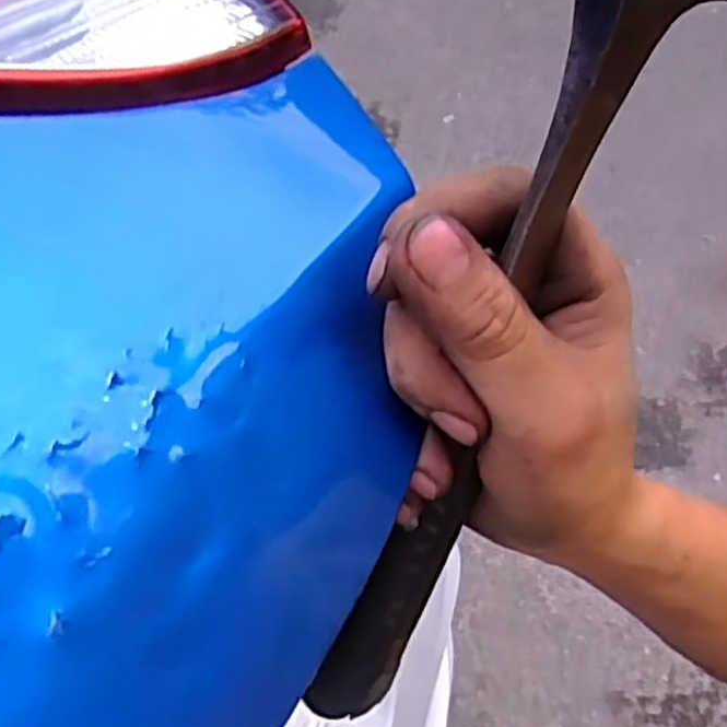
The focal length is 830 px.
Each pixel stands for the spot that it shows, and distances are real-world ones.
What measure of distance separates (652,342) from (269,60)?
5.783 feet

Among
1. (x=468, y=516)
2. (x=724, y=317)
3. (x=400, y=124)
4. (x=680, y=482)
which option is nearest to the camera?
(x=468, y=516)

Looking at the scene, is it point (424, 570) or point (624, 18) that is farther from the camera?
point (424, 570)

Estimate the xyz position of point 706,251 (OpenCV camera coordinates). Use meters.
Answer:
(0.890, -0.290, 2.050)

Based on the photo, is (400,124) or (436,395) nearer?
(436,395)

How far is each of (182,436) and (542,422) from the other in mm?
88

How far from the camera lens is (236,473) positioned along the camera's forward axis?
19.4 centimetres

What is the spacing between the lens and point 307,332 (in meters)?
0.220

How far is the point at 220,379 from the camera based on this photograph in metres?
0.195

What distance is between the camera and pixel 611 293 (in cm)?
22.7

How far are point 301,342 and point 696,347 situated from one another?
5.839 ft

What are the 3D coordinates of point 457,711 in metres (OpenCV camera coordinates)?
(0.165, 0.591, 1.442)

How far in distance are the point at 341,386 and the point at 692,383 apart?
1726 millimetres

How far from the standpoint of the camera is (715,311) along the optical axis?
6.263 feet

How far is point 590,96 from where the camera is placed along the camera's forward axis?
0.188 m

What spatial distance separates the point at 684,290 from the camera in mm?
1974

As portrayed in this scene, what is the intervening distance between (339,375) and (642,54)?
110 millimetres

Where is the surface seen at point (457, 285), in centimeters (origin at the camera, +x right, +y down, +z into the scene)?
(2.3, -1.9, 20.2)

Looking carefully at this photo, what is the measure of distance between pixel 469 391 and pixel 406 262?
0.039m

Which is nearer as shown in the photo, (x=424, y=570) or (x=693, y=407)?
(x=424, y=570)

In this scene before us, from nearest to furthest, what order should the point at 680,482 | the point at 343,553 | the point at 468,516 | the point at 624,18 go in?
the point at 624,18 → the point at 343,553 → the point at 468,516 → the point at 680,482

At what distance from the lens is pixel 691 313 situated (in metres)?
1.912

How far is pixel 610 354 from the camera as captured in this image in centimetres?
22.9
